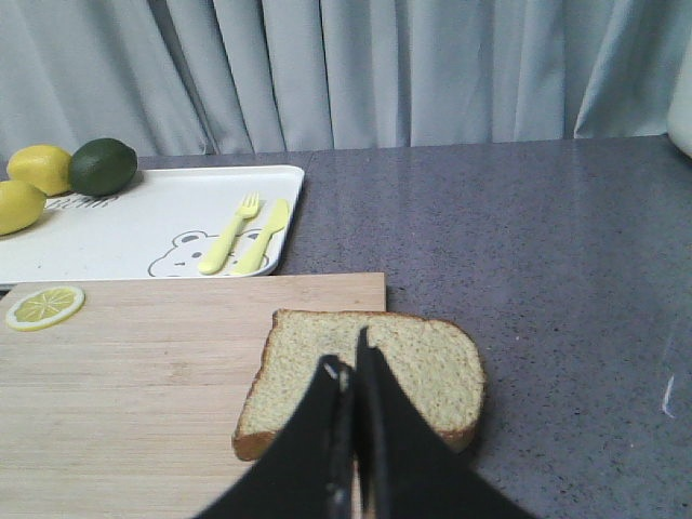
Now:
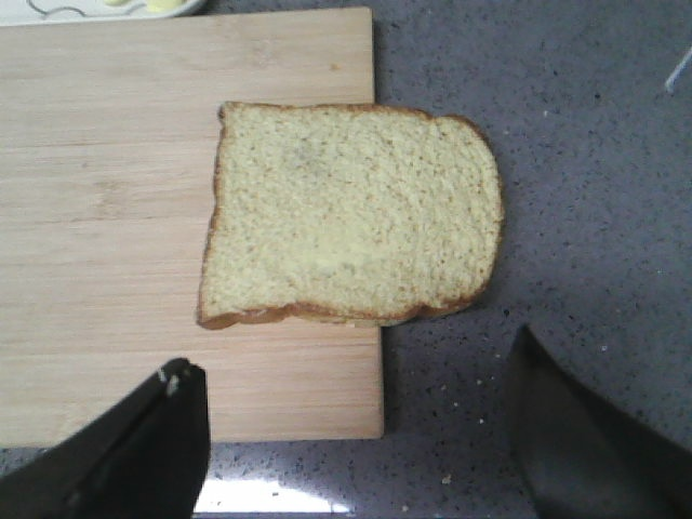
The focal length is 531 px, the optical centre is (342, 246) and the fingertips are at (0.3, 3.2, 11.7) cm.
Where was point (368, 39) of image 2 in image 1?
[381, 288]
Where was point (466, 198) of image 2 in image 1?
[455, 367]
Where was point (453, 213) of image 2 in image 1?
[445, 375]
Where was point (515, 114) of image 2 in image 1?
[494, 338]
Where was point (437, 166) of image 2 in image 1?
[431, 347]
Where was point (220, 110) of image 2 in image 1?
[274, 313]
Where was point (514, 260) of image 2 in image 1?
[504, 432]
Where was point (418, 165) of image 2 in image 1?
[417, 346]
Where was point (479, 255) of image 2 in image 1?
[468, 404]
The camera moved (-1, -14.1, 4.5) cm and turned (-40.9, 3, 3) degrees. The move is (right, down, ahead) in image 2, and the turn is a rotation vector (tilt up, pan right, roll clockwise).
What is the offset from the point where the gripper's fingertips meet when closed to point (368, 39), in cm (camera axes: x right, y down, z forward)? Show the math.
In image 1: (381, 288)
Lens distortion: small
Without the rotation = (381, 288) rotated by (40.9, -3, -3) degrees = (348, -147)
Parallax in y = -147 − 39 = -186 px
Pixels from centre = -147 − 246 = -393 px
Depth = (focal length × move down − pixels from centre × move ahead) ÷ parallax = (531 × (-14.1) − (-393) × 4.5) ÷ (-186) = (-7487.1 − (-1768.5)) ÷ (-186) = -5718.6 ÷ (-186) = 30.7 cm
Right of the camera = (x − centre x) × depth ÷ focal length = (368 − 342) × 30.7 ÷ 531 = 1.5 cm
Down from the camera = (y − centre y) × depth ÷ focal length = (39 − 246) × 30.7 ÷ 531 = -12.0 cm
Offset = (right, down, depth) − fingertips = (1.5, -12.0, 30.7) − (0.3, 3.2, 11.7) = (1.2, -15.2, 19.0) cm
Would the fingertips close on that exact spot? no
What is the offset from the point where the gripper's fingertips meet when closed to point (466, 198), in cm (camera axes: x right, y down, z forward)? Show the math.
In image 1: (455, 367)
Lens distortion: small
Without the rotation = (455, 367) rotated by (40.9, -3, -3) degrees = (431, -43)
Parallax in y = -43 − 198 = -241 px
Pixels from centre = -43 − 246 = -289 px
Depth = (focal length × move down − pixels from centre × move ahead) ÷ parallax = (531 × (-14.1) − (-289) × 4.5) ÷ (-241) = (-7487.1 − (-1300.5)) ÷ (-241) = -6186.6 ÷ (-241) = 25.7 cm
Right of the camera = (x − centre x) × depth ÷ focal length = (466 − 342) × 25.7 ÷ 531 = 6.0 cm
Down from the camera = (y − centre y) × depth ÷ focal length = (198 − 246) × 25.7 ÷ 531 = -2.3 cm
Offset = (right, down, depth) − fingertips = (6.0, -2.3, 25.7) − (0.3, 3.2, 11.7) = (5.7, -5.5, 14.0) cm
Would the fingertips close on that exact spot? no
